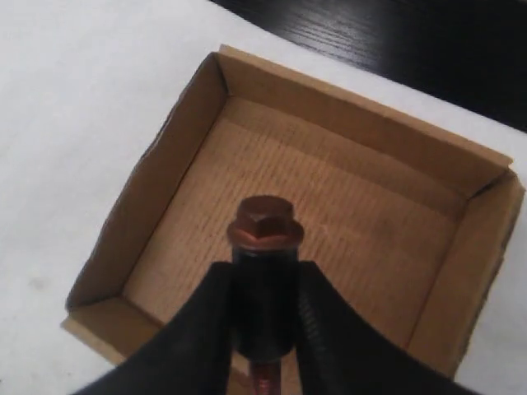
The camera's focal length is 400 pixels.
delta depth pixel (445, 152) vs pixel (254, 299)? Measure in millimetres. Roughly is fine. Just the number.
87
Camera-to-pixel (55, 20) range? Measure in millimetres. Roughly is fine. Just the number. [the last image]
275
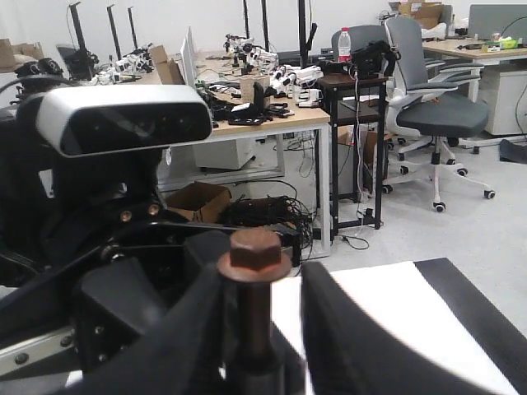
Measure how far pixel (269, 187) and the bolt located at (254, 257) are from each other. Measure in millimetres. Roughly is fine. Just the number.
2825
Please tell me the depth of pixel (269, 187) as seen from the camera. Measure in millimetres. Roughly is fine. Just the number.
2924
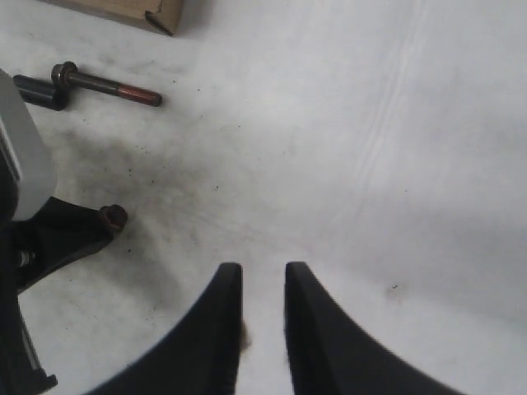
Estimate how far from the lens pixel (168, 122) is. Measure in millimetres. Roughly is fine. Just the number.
278
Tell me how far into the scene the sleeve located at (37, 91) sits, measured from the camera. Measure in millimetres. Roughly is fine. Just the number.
275
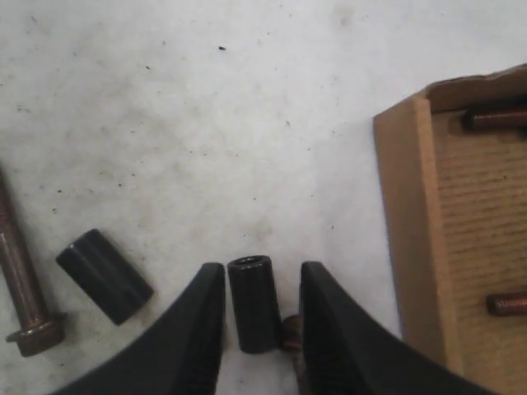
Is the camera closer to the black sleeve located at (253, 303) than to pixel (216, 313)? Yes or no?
no
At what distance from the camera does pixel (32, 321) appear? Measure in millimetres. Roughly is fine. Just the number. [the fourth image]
144
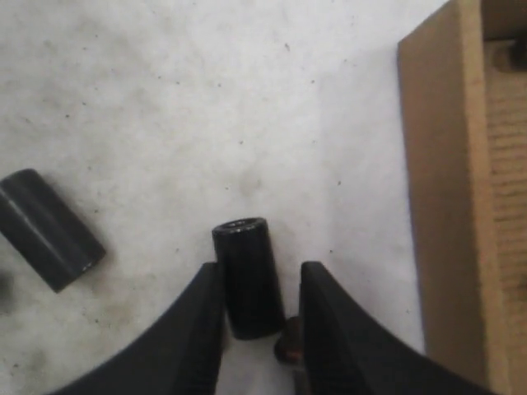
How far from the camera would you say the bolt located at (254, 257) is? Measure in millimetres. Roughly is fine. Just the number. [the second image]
99
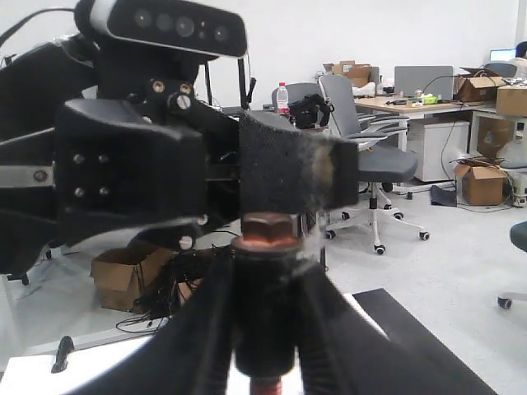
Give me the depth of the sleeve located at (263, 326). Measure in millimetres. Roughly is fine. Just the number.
106
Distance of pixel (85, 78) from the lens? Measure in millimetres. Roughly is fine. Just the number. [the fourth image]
160
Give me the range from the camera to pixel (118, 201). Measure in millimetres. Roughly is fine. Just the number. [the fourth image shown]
161
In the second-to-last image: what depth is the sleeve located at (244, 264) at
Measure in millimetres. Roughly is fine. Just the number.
114
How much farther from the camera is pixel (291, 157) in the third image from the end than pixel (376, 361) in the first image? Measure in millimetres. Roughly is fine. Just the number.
103
